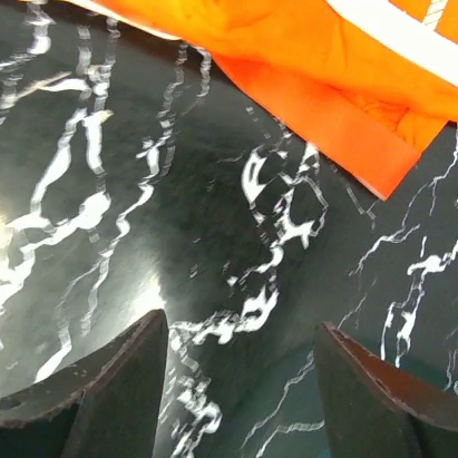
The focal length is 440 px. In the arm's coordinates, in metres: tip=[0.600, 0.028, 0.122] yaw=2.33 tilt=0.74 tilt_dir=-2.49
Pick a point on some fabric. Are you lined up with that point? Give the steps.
Fabric: pixel (366, 77)
Where the gripper would land if it went straight down: (221, 282)
Offset right in the picture ≈ 0.072 m
Offset up in the picture ≈ 0.105 m
Picture right, in the arm's axes = (cos(yaw), sin(yaw)) = (cos(2.33), sin(2.33)) = (-0.688, 0.725)
Picture up, in the arm's axes = (-sin(yaw), cos(yaw)) = (-0.725, -0.688)
Move = offset right · picture right + offset up · picture up = 0.072 · (-0.688, 0.725) + 0.105 · (-0.725, -0.688) = (-0.126, -0.020) m
Goal = tip + move = (0.600, 0.028) + (-0.126, -0.020) = (0.474, 0.008) m
Distance to move = √((-0.126)² + (-0.020)²) = 0.128 m
Lined up (within 0.02 m)? 0.128 ≥ 0.02, so no
